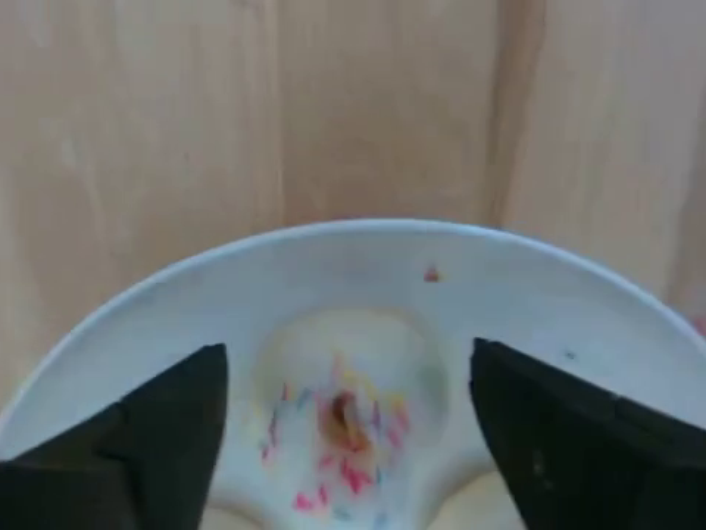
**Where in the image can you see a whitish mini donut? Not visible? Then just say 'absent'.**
(340, 427)

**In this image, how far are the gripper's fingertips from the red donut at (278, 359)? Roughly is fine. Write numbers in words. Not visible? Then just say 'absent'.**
absent

